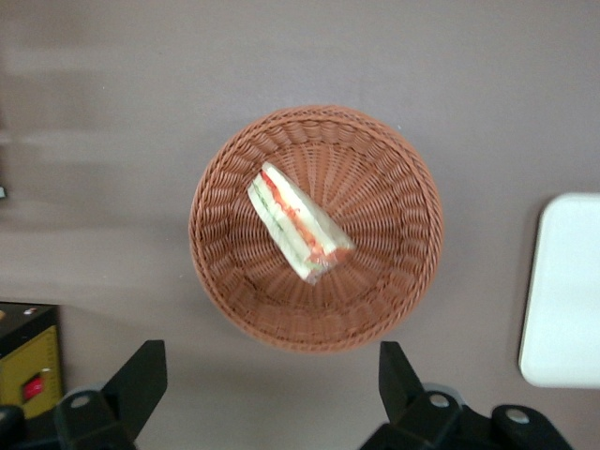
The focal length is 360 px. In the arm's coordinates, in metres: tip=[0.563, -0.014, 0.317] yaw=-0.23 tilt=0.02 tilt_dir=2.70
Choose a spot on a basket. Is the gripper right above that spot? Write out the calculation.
Basket: pixel (354, 164)
Where the gripper would land: (293, 250)
Error right in the image ≈ 0.073 m
Error up in the image ≈ 0.085 m
Image right, in the arm's axes = (cos(yaw), sin(yaw)) = (cos(-0.23), sin(-0.23)) = (0.974, -0.228)
Image up, in the arm's axes = (-sin(yaw), cos(yaw)) = (0.228, 0.974)
Move = error right × image right + error up × image up = 0.073 × (0.974, -0.228) + 0.085 × (0.228, 0.974) = (0.090, 0.066) m
New position = tip + move = (0.563, -0.014) + (0.090, 0.066) = (0.653, 0.052) m
Distance to move = √(0.090² + 0.066²) = 0.112 m
Lined up (within 0.02 m)? 0.112 ≥ 0.02, so no
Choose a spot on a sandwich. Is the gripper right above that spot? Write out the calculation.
Sandwich: pixel (313, 244)
Where the gripper would land: (293, 250)
Error right in the image ≈ 0.020 m
Error up in the image ≈ 0.008 m
Image right, in the arm's axes = (cos(yaw), sin(yaw)) = (cos(-0.23), sin(-0.23)) = (0.974, -0.228)
Image up, in the arm's axes = (-sin(yaw), cos(yaw)) = (0.228, 0.974)
Move = error right × image right + error up × image up = 0.020 × (0.974, -0.228) + 0.008 × (0.228, 0.974) = (0.021, 0.003) m
New position = tip + move = (0.563, -0.014) + (0.021, 0.003) = (0.584, -0.011) m
Distance to move = √(0.021² + 0.003²) = 0.021 m
Lined up (within 0.02 m)? 0.021 ≥ 0.02, so no
